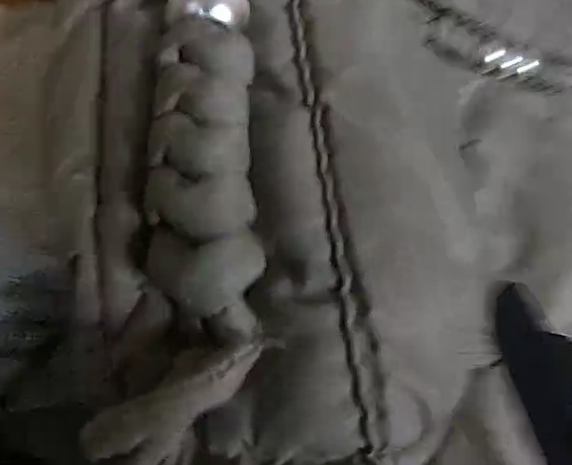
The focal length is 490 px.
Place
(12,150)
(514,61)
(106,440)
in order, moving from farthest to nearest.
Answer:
(514,61) > (12,150) > (106,440)

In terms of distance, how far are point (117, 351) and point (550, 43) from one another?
17.8 cm

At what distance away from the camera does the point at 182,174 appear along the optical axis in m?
0.083

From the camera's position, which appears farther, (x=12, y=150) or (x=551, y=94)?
(x=551, y=94)

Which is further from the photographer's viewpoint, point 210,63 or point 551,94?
point 551,94

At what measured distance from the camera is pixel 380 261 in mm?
80

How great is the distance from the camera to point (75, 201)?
8.5 cm

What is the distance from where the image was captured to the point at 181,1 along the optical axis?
8.3 centimetres

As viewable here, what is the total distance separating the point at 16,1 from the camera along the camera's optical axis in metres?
0.095

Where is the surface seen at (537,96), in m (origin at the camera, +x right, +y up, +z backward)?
(0.088, 0.047, -0.150)

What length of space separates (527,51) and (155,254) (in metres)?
0.142

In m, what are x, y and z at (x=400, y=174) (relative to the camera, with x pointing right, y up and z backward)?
(0.021, 0.010, -0.087)

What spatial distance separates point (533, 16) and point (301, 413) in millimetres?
160

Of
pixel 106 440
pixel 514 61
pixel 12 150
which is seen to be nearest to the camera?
pixel 106 440

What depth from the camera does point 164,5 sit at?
88 mm

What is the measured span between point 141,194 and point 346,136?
0.039 meters

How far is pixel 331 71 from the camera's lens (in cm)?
9.0

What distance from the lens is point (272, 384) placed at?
0.075 metres

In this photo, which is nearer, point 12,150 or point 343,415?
point 343,415

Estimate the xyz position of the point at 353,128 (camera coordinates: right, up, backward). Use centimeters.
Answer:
(1.2, 1.9, -8.8)

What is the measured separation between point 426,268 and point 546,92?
11.4 centimetres

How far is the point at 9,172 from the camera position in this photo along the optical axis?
0.097 meters

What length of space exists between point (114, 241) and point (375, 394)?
0.167 ft
